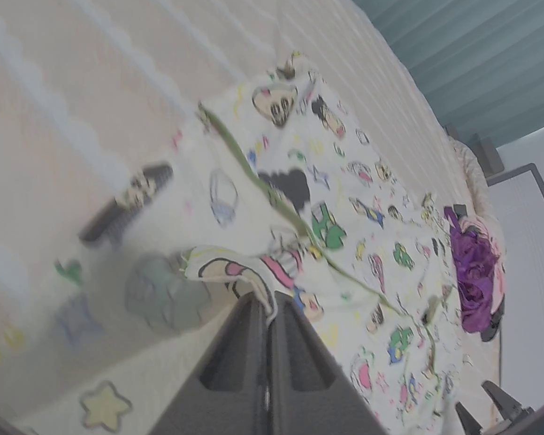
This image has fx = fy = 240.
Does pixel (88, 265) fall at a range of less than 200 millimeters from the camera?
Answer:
Yes
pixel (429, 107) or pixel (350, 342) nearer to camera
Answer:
pixel (350, 342)
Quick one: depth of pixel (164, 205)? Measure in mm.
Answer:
142
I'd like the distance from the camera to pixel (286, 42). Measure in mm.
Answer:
293
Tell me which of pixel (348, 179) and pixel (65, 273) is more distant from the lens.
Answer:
pixel (348, 179)
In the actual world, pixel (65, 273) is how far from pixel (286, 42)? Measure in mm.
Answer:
363
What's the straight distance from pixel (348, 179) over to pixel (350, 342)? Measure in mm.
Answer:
176
